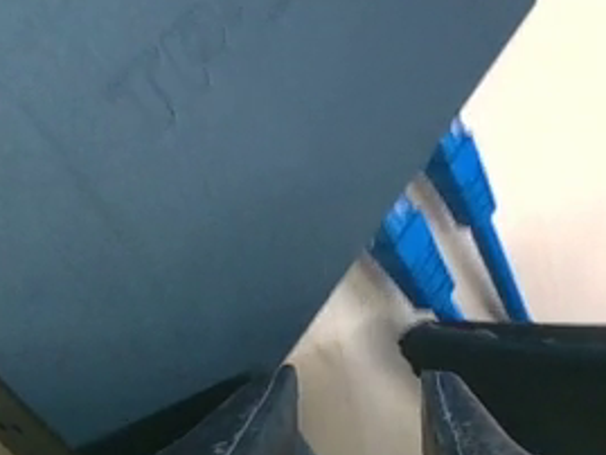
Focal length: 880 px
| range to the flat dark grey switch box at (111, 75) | 5.0 in |
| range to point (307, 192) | 6.1 in |
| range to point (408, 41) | 6.9 in |
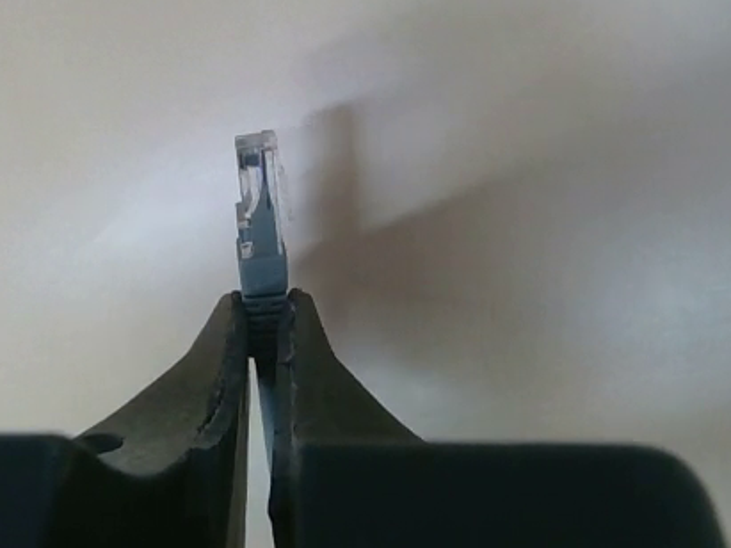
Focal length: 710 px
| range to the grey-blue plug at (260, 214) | 5.1 in |
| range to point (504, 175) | 5.8 in |
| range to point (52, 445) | 1.3 in |
